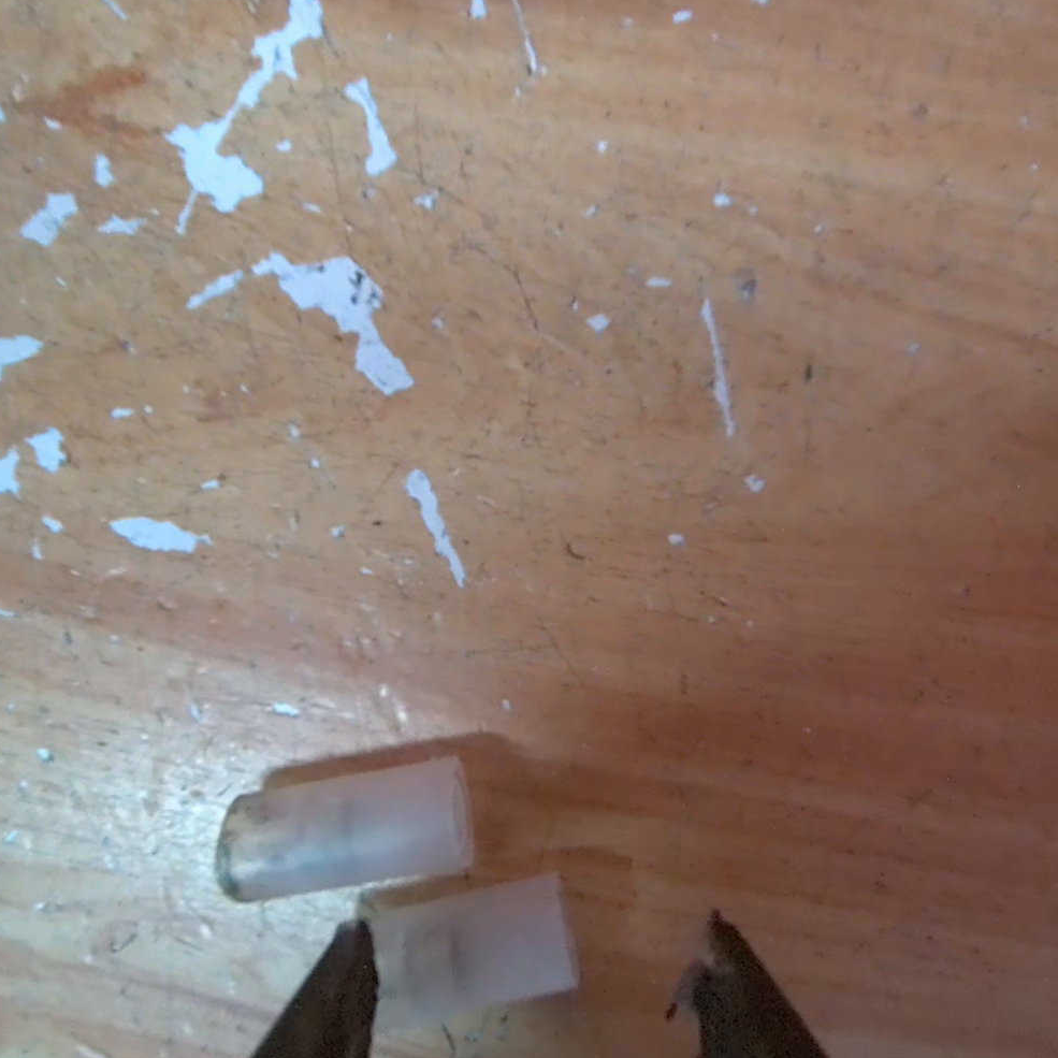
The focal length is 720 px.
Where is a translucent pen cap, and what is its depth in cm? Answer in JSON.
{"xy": [363, 828], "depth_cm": 10.7}
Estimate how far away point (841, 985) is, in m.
0.11
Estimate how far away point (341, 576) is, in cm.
11.8
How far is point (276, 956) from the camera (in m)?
0.12
